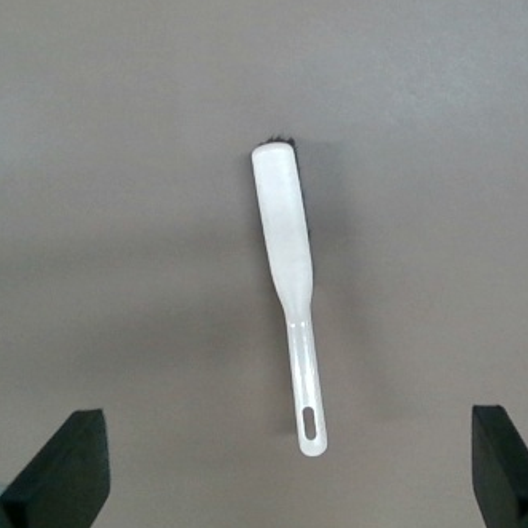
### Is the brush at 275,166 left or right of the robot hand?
Looks like left.

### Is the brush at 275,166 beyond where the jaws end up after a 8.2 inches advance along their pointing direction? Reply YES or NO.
YES.

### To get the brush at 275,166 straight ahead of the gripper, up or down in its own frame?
The gripper should go up.

